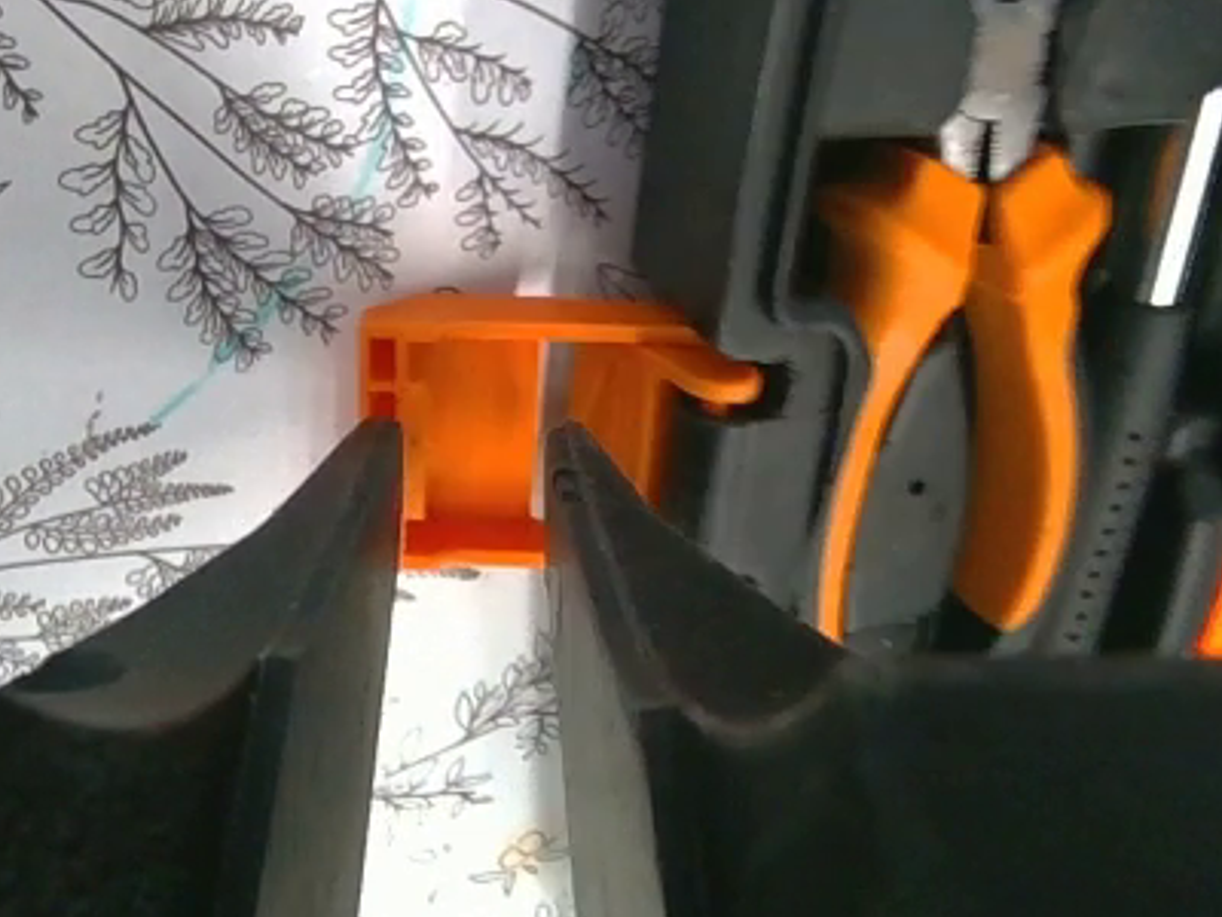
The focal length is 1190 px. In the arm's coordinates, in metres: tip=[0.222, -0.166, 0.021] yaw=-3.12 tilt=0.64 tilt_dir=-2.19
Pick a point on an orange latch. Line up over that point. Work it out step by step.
Orange latch: at (450, 365)
Going straight down, the gripper lands at: (431, 404)
Gap right in the image ≈ 0.003 m
Gap up in the image ≈ 0.005 m
Image right, in the arm's axes = (cos(yaw), sin(yaw)) = (cos(-3.12), sin(-3.12)) = (-1.000, -0.022)
Image up, in the arm's axes = (-sin(yaw), cos(yaw)) = (0.022, -1.000)
Move = gap right * image right + gap up * image up = 0.003 * (-1.000, -0.022) + 0.005 * (0.022, -1.000) = (-0.003, -0.005) m
New position = tip + move = (0.222, -0.166) + (-0.003, -0.005) = (0.219, -0.171) m
Length of the move = sqrt((-0.003)^2 + (-0.005)^2) = 0.006 m
Lined up before the move (within 0.02 m)? 0.006 < 0.02, so yes
